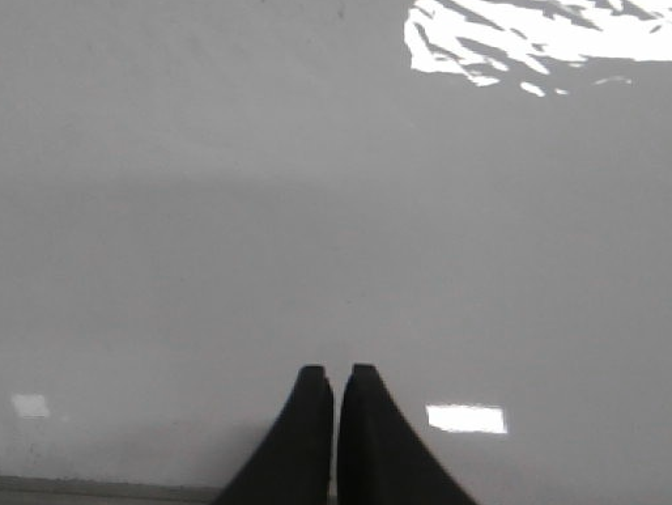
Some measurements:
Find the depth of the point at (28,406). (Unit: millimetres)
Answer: about 154 millimetres
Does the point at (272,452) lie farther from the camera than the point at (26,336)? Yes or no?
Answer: no
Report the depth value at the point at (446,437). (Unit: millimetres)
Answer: about 150 millimetres
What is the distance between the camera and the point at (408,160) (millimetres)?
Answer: about 157 millimetres
